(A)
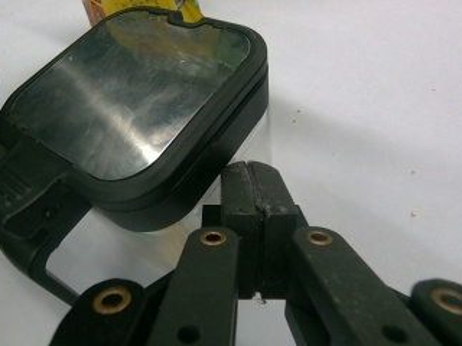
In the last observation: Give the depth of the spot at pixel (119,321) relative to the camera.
2.0 inches.
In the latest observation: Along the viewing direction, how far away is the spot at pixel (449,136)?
6.7 inches.
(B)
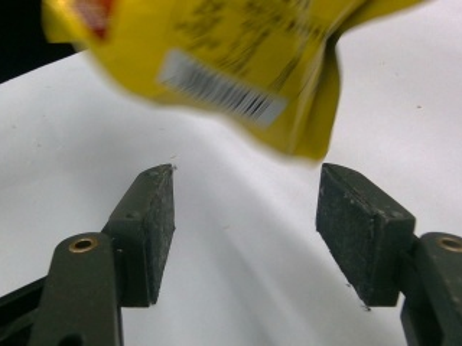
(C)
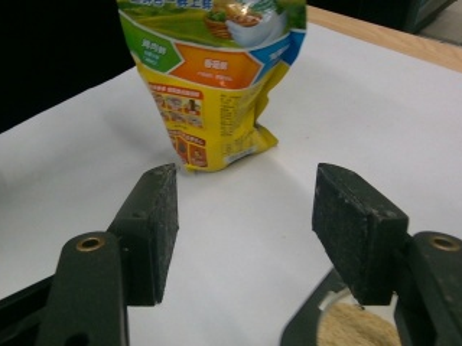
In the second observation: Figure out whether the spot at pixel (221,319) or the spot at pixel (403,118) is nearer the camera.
The spot at pixel (221,319).
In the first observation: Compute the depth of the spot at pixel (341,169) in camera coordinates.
6.7 inches.
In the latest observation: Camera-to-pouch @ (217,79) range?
9.1 inches.
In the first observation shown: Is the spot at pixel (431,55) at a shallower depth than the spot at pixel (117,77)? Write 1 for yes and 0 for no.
0
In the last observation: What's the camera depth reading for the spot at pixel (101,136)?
14.8 inches.
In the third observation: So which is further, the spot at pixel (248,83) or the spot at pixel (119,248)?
The spot at pixel (248,83).
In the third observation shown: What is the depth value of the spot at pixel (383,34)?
18.3 inches.
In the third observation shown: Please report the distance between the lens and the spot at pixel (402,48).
17.1 inches.
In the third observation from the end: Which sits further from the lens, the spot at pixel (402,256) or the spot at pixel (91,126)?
The spot at pixel (402,256).
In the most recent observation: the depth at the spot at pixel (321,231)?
4.0 inches.
